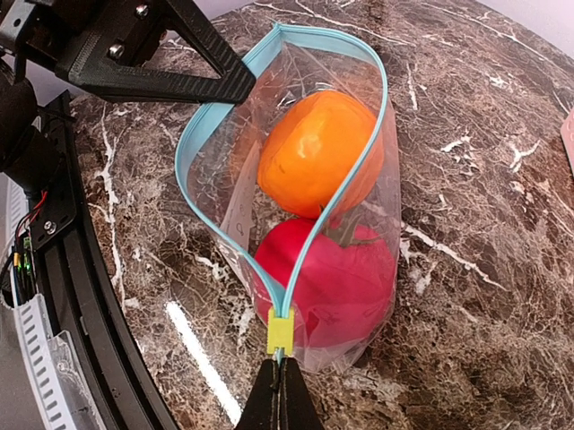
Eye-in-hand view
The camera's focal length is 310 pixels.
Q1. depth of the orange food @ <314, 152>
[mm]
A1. Approx. 138 mm.

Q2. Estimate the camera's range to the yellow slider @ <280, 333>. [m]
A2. Approx. 0.093 m.

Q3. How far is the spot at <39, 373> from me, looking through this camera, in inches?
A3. Approx. 7.5 in.

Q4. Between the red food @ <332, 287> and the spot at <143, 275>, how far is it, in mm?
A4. Approx. 164 mm.

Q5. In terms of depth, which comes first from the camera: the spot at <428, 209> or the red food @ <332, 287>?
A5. The red food @ <332, 287>.

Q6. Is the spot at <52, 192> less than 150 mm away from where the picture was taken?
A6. No.

